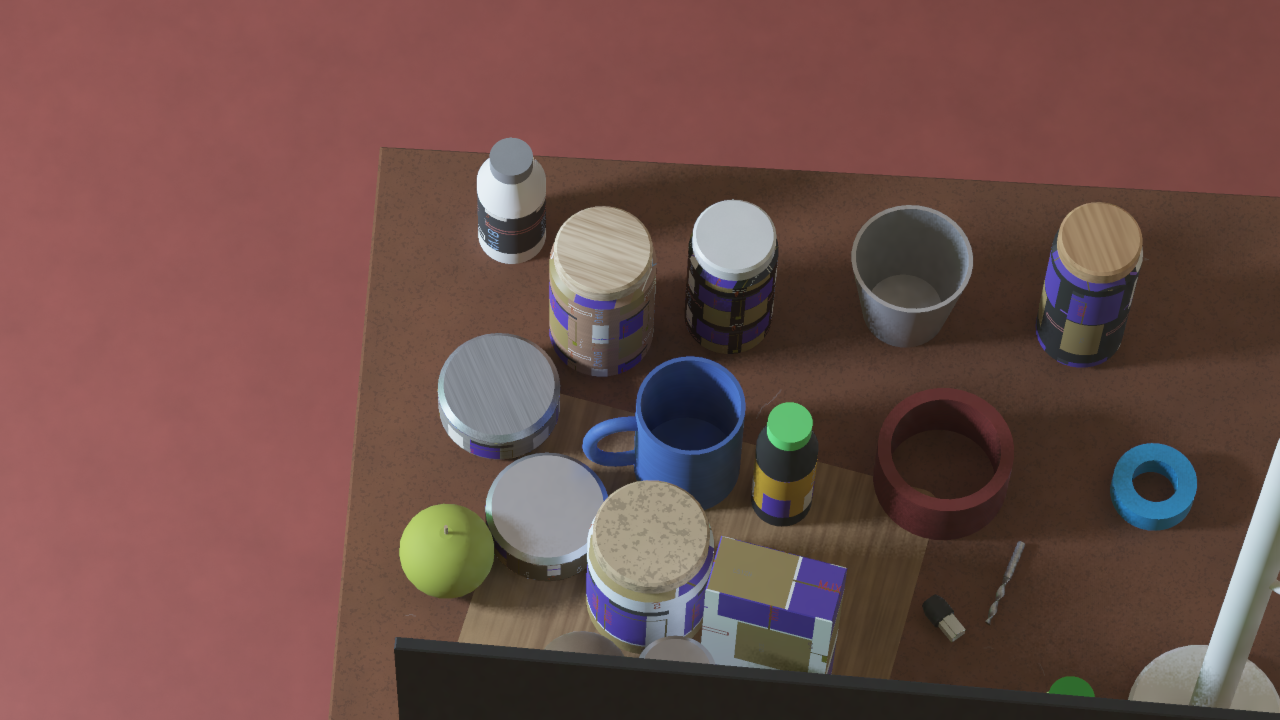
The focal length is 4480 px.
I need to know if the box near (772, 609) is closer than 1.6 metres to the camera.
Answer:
no
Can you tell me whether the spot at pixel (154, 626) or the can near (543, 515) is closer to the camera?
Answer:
the can near (543, 515)
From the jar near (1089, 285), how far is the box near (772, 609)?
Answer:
approx. 0.35 metres
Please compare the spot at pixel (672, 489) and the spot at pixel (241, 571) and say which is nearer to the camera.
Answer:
the spot at pixel (672, 489)
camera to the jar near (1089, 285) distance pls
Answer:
approx. 3.05 metres
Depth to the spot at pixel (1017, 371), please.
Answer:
approx. 3.15 metres
